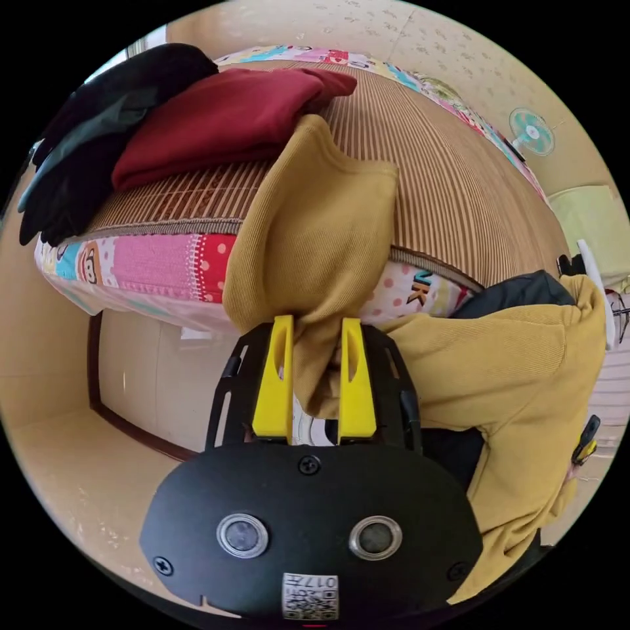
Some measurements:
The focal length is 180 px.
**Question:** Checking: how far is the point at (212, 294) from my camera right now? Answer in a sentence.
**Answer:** The z-distance from the camera to the point at (212, 294) is 15.5 centimetres.

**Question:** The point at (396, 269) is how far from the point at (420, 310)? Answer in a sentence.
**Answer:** The 3D distance between the point at (420, 310) and the point at (396, 269) comes to 6.0 centimetres.

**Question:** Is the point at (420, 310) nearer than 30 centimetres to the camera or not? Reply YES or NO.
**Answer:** YES

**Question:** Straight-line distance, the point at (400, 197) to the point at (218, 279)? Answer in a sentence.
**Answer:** The Euclidean distance from the point at (400, 197) to the point at (218, 279) measures 20.3 centimetres.

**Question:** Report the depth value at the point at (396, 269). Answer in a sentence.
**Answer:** The photo places the point at (396, 269) at a depth of 16.3 centimetres.

